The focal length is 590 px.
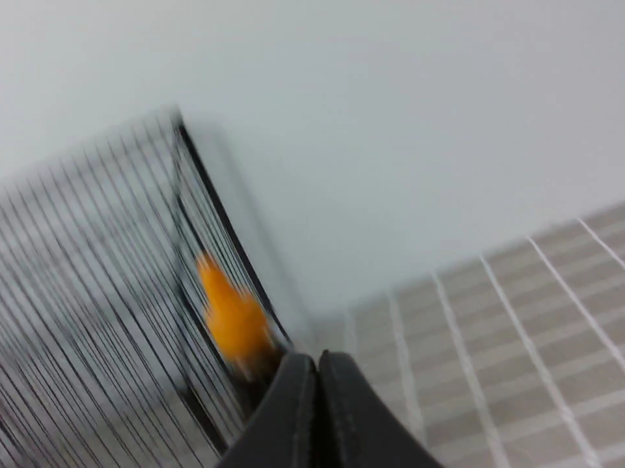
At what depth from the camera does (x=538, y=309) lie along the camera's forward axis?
496 mm

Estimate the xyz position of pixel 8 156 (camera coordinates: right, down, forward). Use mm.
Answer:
(-266, -67, 514)

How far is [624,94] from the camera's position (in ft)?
1.672

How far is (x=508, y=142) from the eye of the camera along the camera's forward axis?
522 millimetres

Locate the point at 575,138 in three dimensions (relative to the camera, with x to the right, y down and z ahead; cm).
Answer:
(22.7, -8.3, 52.2)

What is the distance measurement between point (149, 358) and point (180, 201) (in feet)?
0.530

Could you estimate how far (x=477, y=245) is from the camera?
1.828 feet

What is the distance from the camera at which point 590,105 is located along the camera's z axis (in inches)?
20.17

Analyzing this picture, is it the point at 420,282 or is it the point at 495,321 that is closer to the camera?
the point at 495,321

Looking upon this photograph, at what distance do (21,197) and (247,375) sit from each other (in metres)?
0.300

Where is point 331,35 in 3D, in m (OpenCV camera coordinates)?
(0.015, -0.162, 0.486)

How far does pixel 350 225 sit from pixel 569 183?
198mm

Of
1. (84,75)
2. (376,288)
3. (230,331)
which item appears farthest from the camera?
(376,288)

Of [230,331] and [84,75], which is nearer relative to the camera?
[230,331]

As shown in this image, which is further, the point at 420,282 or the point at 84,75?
the point at 420,282

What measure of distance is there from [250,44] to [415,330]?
292 millimetres

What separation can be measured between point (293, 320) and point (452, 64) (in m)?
0.274

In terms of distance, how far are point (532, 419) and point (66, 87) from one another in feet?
1.448

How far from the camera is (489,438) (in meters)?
0.395

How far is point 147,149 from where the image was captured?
504 millimetres

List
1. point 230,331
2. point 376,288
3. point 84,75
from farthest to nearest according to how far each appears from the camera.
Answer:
point 376,288
point 84,75
point 230,331

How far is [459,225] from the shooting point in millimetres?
549

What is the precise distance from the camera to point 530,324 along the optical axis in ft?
1.581
